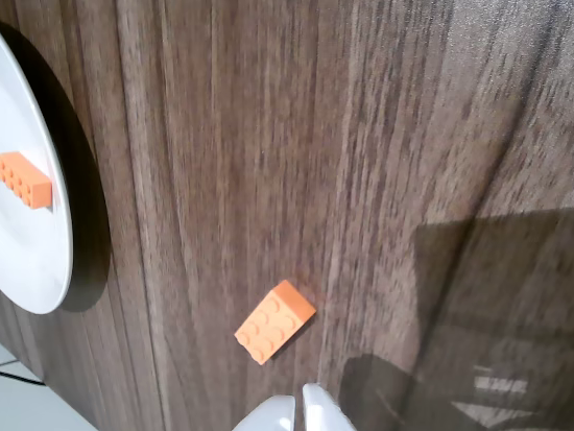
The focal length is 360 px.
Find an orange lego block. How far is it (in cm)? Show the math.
Position in the image: (284, 310)
Opposite edges: (257, 307), (288, 338)
Size in the image = sqrt((288 - 257)**2 + (338 - 307)**2) = 44 px
Physical size ~ 1.6 cm
Depth = focal length * physical size / size in the image = 360 * 1.6 / 44 = 13.1 cm
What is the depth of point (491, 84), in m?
0.083
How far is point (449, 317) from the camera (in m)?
0.106
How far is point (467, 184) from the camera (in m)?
0.092
